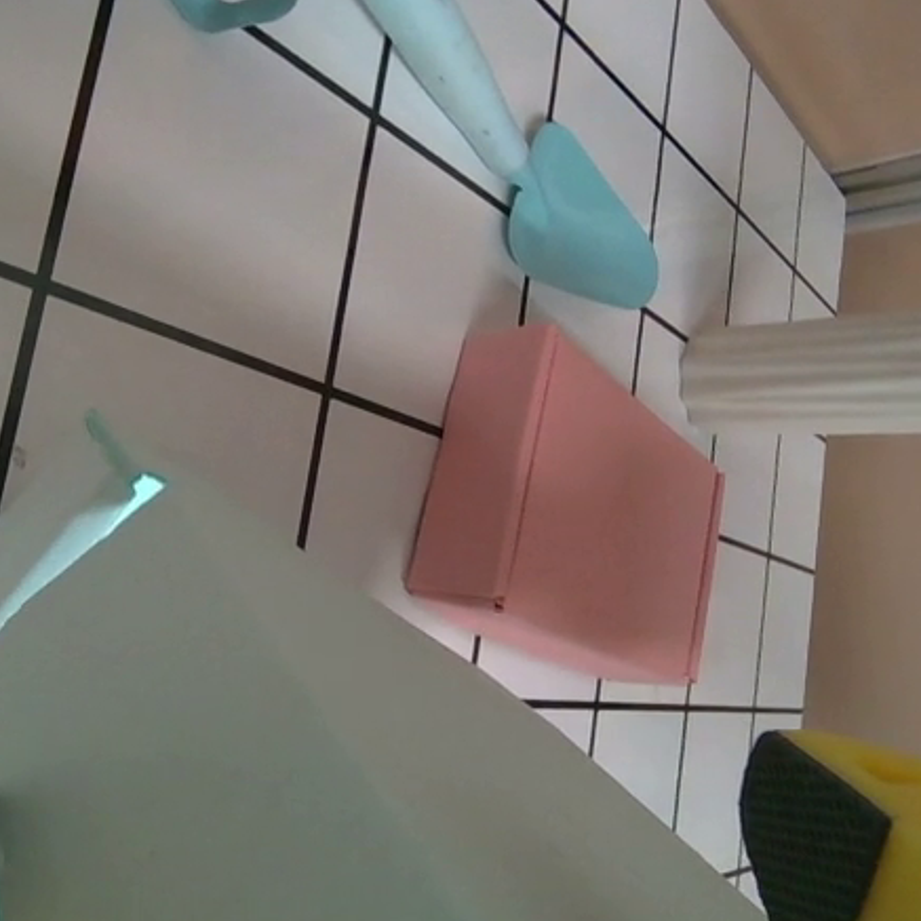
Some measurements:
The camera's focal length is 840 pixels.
The image puts the white vase near (x=865, y=367) at a depth of 0.390 m.
Relative to my fingers, the white vase near (x=865, y=367) is on my right.
